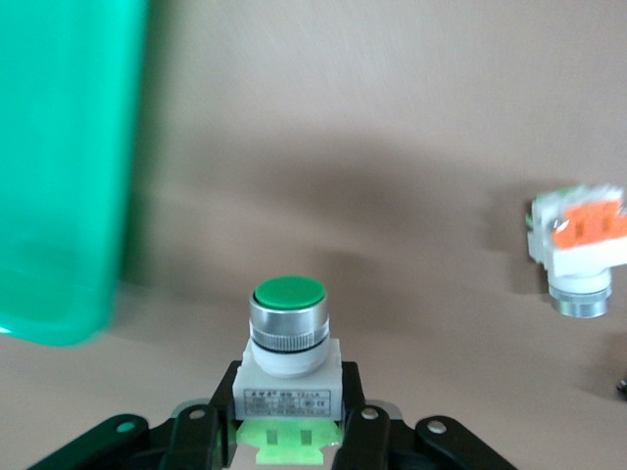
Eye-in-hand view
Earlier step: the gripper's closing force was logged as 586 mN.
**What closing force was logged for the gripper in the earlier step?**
The logged closing force was 586 mN.

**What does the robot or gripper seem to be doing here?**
Picking up or holding a push button

**Less than 100 millimetres between the lens and the green tray at (60, 175)? Yes or no?**
no

**What is the depth separation between the white green-capped button at (287, 339) and point (602, 70), the farther of the two in mm? Reply in plain English.**
The extra depth of point (602, 70) over the white green-capped button at (287, 339) is 51 millimetres.

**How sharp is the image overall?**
Somewhat soft and slightly blurry

**If I drew a straight line from the green tray at (60, 175) to point (128, 51), how long would it be in mm? Reply in plain English.**
The green tray at (60, 175) and point (128, 51) sit about 93 millimetres from each other.

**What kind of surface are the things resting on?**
They are on a plain, smooth greyish-beige surface.

